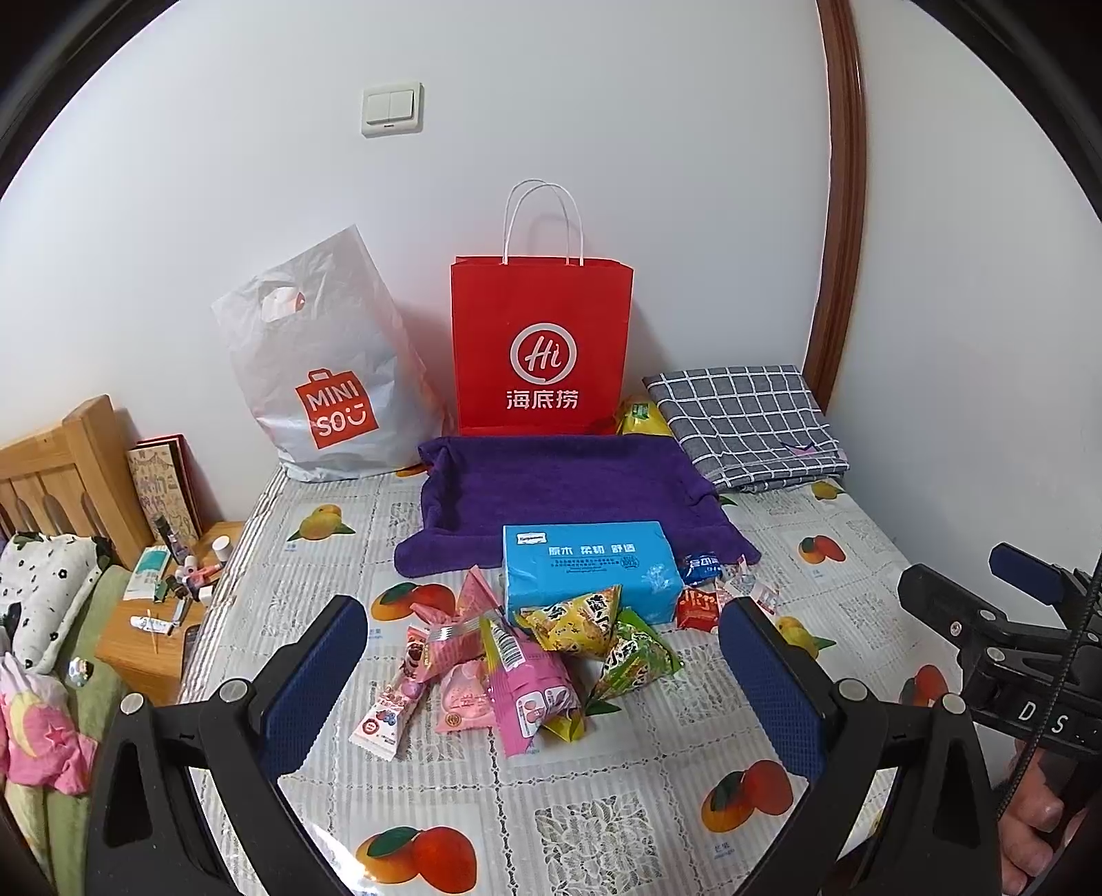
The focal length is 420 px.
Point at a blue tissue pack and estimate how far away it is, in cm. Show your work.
Location: (552, 564)
Opposite edges: (505, 577), (678, 571)
Apparent size = sqrt((678 - 505)^2 + (577 - 571)^2) = 173 px
Real size: about 15.1 cm
Depth = focal length * real size / apparent size = 420 * 15.1 / 173 = 36.7 cm
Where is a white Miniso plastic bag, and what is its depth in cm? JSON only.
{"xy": [327, 365], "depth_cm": 43.6}
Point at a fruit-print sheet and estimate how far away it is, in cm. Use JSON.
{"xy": [614, 813], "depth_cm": 22.7}
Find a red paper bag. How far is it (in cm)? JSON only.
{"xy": [537, 328], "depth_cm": 50.0}
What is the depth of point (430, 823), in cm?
21.2
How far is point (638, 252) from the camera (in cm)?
58.6
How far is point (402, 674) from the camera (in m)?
0.295
